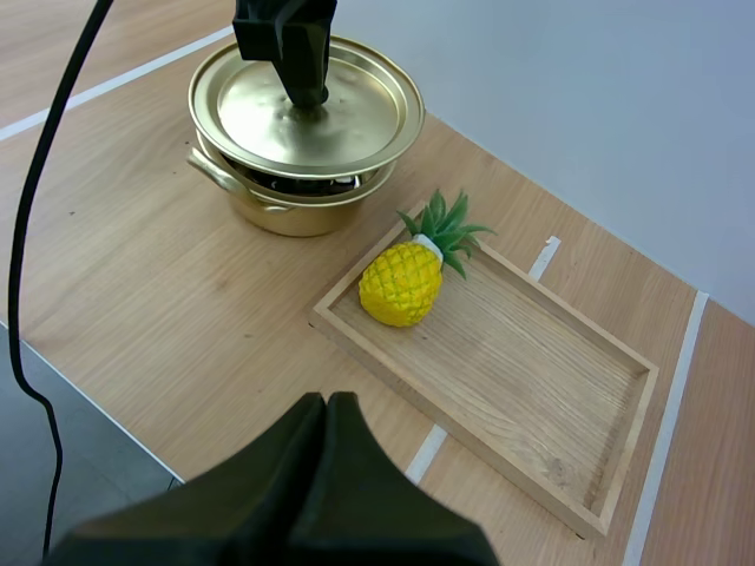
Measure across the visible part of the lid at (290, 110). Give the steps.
Actual size ≈ 17.6 cm
Edge pixels: (192, 117), (422, 101)
Apparent size = √((422 - 192)² + (117 - 101)²) = 231 px
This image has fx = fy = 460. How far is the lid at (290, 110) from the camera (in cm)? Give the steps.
Distance = focal length × actual size / apparent size = 460 × 17.6 / 231 = 35.0 cm
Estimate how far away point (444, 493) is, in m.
0.325
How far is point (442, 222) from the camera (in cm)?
37.9
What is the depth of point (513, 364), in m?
0.383
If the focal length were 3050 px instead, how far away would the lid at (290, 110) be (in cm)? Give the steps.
Distance = focal length × actual size / apparent size = 3050 × 17.6 / 231 = 232.4 cm
